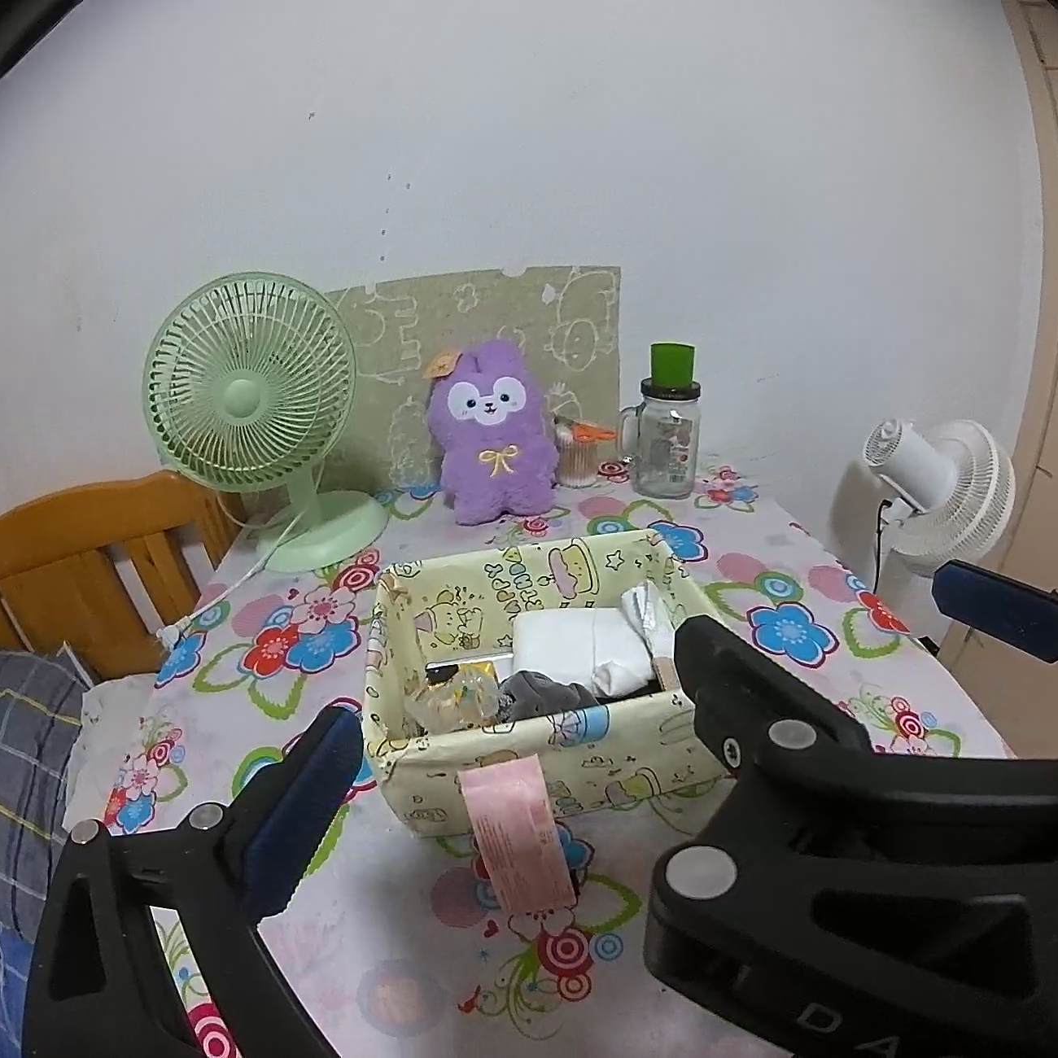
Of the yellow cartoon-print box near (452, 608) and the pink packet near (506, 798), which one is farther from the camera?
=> yellow cartoon-print box
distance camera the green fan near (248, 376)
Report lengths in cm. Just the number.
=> 34.4
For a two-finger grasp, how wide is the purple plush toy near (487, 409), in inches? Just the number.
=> 4.8
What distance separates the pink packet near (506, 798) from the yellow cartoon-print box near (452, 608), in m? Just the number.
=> 0.156
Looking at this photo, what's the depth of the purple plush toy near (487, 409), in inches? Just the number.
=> 21.3
